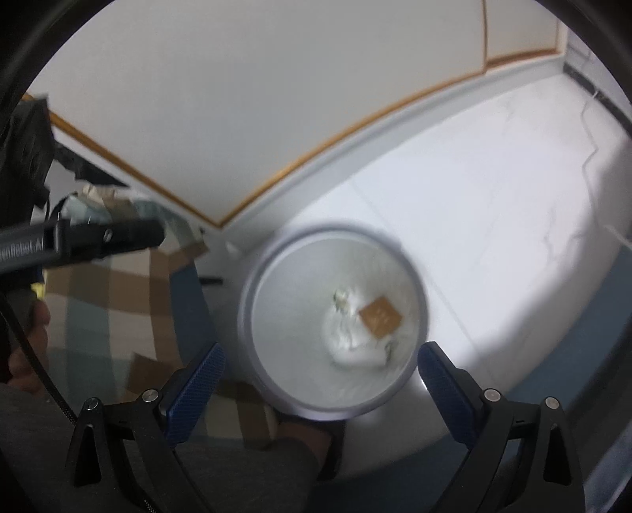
[INFO] round white trash bin position in the image: column 252, row 284
[INFO] distance camera to point column 485, row 319: 13.6 inches.
[INFO] distance from camera to point column 254, row 434: 11.3 inches.
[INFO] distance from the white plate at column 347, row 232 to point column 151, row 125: No white plate in this image.
[INFO] point column 431, row 195 distance from the brown square packet at column 381, row 317: 10.4 inches.
